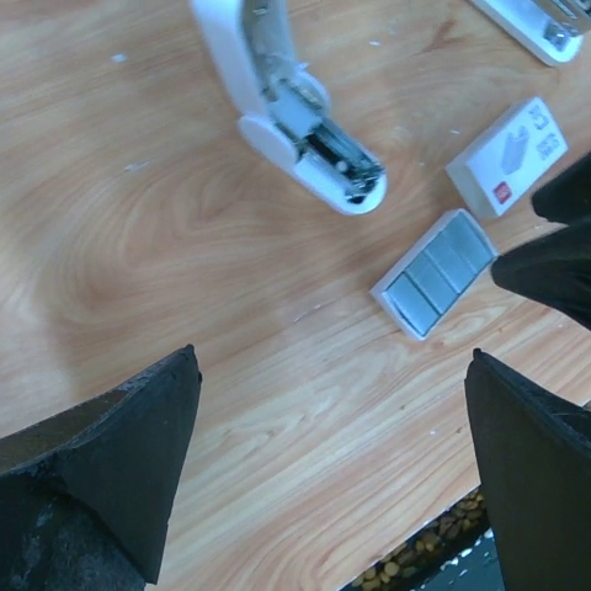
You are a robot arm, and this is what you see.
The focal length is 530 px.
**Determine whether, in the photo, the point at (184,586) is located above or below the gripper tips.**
Below.

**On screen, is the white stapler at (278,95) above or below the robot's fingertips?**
Above.

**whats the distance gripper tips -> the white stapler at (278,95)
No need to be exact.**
10 cm.

